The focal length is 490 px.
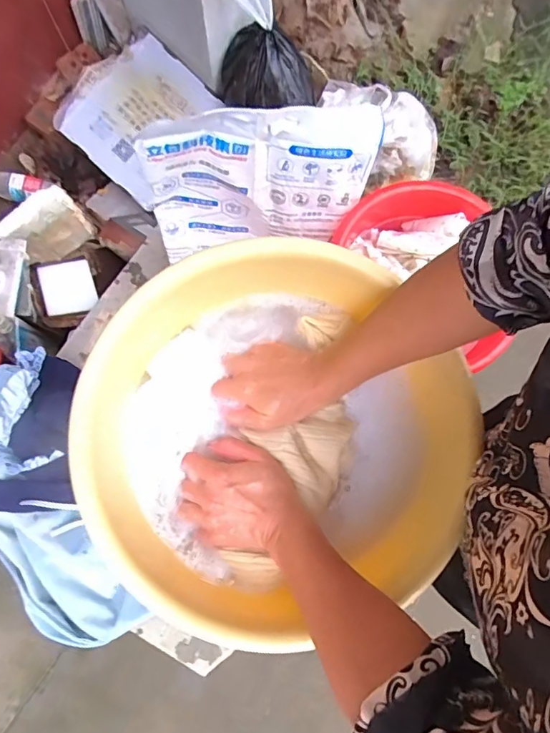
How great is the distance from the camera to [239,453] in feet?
1.66

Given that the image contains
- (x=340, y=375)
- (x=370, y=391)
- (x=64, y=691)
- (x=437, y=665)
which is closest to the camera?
(x=437, y=665)

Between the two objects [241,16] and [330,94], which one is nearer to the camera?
[241,16]

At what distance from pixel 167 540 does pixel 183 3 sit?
134.9 centimetres

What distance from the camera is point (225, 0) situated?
1.29m

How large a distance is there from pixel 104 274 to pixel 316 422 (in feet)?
2.59

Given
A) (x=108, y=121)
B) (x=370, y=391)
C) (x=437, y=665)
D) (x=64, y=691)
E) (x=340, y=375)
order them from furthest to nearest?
(x=108, y=121) > (x=64, y=691) > (x=370, y=391) > (x=340, y=375) > (x=437, y=665)

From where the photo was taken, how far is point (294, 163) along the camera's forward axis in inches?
29.91

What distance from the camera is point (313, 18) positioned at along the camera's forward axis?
1.56 meters

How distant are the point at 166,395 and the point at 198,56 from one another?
129.7cm

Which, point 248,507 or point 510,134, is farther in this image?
point 510,134

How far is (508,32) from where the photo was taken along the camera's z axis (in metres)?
1.82

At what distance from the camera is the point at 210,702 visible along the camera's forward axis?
1233 mm

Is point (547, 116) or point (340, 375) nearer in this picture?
point (340, 375)

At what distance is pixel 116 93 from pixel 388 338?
1.41 m

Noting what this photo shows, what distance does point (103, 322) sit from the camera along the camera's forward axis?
1.04 meters

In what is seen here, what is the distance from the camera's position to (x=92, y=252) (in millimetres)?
1145

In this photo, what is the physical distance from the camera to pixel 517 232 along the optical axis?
1.056 ft

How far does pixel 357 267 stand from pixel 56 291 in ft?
2.91

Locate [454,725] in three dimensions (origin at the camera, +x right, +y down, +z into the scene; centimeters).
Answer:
(10.4, 20.8, 25.6)

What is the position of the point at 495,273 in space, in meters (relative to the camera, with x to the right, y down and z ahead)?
(0.157, -0.065, 0.346)

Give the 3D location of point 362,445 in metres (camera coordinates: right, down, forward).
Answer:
(0.099, 0.090, 0.533)

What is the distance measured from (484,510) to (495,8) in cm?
217.8
